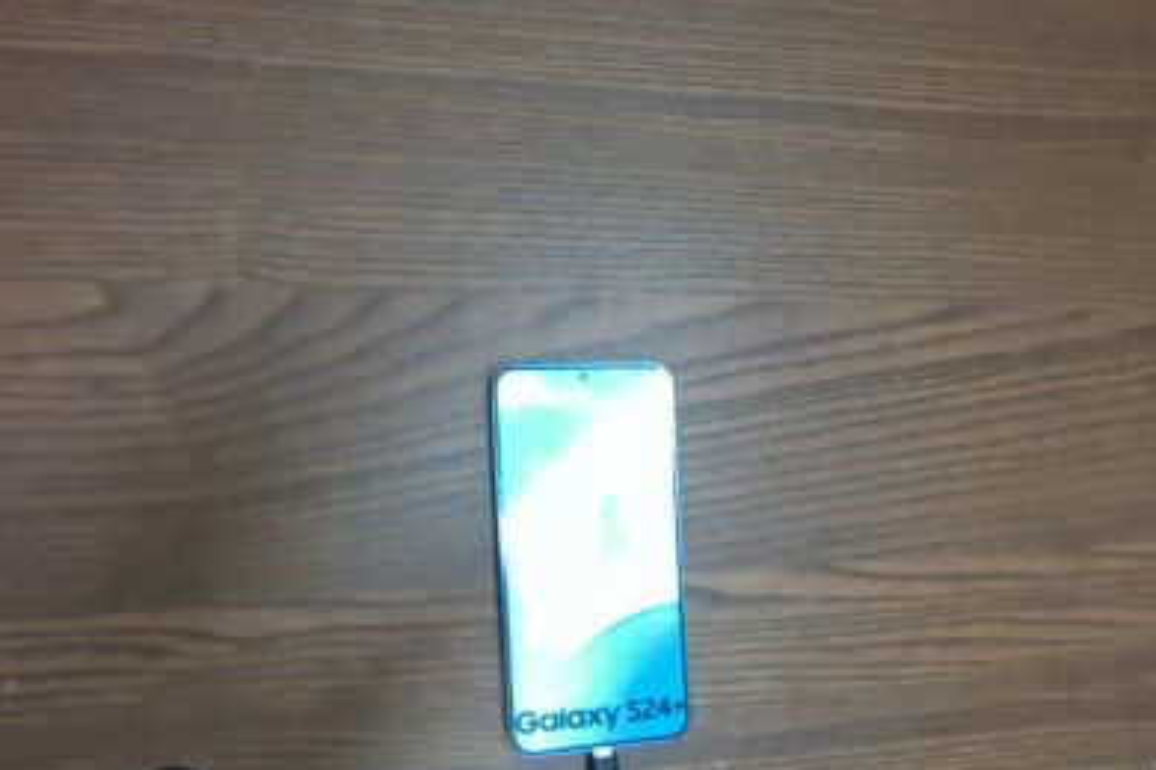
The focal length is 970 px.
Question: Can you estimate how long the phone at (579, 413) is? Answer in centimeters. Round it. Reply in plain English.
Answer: A ruler laid along the phone at (579, 413) would read about 16 cm.

